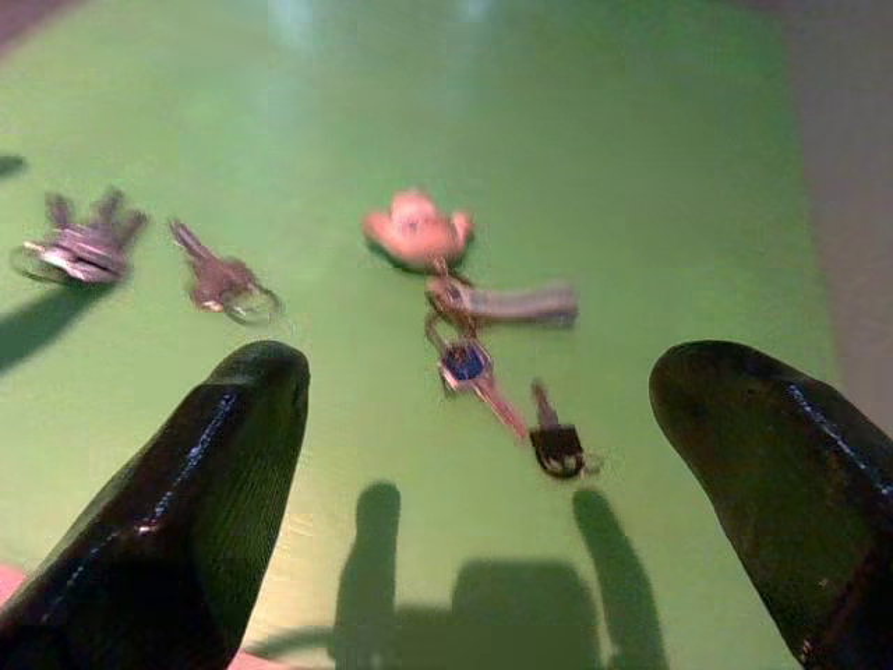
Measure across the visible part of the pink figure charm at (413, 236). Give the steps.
Actual size ≈ 3.4 cm
Opposite edges: (401, 263), (432, 200)
Apparent size = √((432 - 401)² + (263 - 200)²) = 70 px
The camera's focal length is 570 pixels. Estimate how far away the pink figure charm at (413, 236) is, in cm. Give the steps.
Depth = focal length × actual size / apparent size = 570 × 3.4 / 70 = 27.7 cm
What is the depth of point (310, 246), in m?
0.27
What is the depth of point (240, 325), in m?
0.24
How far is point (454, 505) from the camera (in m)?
0.22
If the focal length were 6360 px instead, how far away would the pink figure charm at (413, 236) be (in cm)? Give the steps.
Depth = focal length × actual size / apparent size = 6360 × 3.4 / 70 = 308.9 cm
